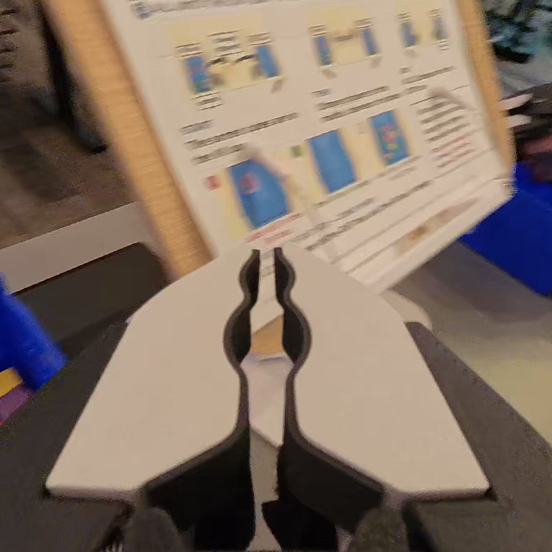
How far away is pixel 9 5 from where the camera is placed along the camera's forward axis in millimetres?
2732

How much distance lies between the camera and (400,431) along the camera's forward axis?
2.79 inches

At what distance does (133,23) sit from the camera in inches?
7.27

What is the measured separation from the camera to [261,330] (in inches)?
8.46

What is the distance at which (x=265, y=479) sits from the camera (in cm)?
33.1

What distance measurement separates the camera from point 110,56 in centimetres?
18.0

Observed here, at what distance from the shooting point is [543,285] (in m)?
0.525

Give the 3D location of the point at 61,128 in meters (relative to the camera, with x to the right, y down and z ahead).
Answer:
(-0.930, -0.631, 1.908)

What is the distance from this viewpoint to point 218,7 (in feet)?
0.694

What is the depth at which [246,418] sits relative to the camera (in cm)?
7.2

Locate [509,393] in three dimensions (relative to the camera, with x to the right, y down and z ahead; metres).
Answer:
(0.223, 0.115, 0.427)
